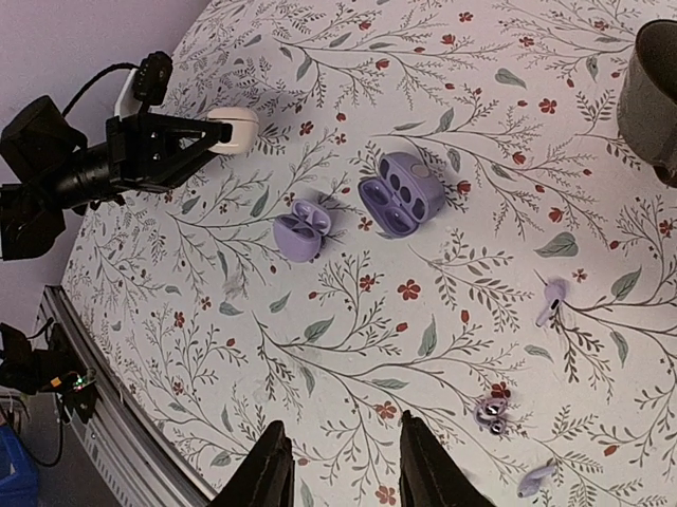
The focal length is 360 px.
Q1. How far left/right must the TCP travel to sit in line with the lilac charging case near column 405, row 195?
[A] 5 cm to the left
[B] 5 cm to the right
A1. [B]

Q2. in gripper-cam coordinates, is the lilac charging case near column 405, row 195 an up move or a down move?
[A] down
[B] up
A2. [B]

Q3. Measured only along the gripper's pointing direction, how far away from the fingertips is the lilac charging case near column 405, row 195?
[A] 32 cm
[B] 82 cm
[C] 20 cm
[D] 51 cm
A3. [C]

